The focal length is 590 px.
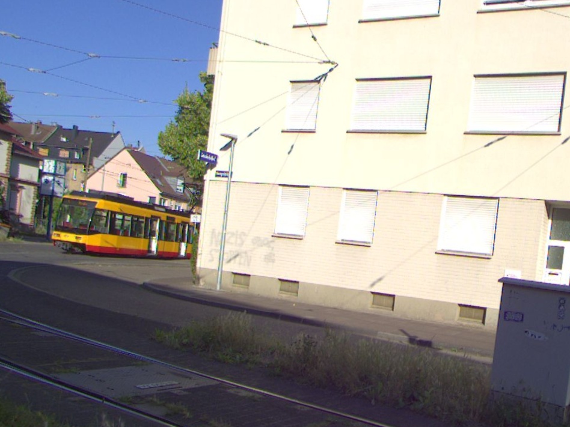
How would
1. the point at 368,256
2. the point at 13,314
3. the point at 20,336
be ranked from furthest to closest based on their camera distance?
the point at 368,256
the point at 13,314
the point at 20,336

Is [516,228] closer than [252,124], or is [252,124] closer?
[516,228]

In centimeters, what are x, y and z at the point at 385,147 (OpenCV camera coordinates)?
(275, -175, 1617)

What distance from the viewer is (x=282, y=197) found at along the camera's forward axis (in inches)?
714

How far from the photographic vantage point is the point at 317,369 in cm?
703

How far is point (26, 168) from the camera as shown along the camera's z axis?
2490 inches

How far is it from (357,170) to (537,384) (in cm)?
1151

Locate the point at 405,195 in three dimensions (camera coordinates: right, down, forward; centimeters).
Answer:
(321, -49, 1569)

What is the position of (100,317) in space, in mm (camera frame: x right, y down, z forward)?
(-2988, 1689, 10504)

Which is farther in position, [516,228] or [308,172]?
[308,172]

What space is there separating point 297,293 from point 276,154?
407 cm

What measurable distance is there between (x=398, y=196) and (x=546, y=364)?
10.5 metres

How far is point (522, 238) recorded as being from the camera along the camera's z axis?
13.7 meters

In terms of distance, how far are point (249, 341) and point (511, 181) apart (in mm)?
8693

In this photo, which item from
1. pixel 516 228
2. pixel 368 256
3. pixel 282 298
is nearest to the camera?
pixel 516 228

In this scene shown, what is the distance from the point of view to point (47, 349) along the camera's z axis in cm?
775

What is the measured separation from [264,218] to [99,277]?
6.07 meters

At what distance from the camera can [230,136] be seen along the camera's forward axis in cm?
1896

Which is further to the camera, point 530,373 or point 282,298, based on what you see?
point 282,298

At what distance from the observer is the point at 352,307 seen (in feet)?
53.2

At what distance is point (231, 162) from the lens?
62.7 ft

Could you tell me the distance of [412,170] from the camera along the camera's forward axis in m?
15.6

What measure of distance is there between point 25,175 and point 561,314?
6385 cm
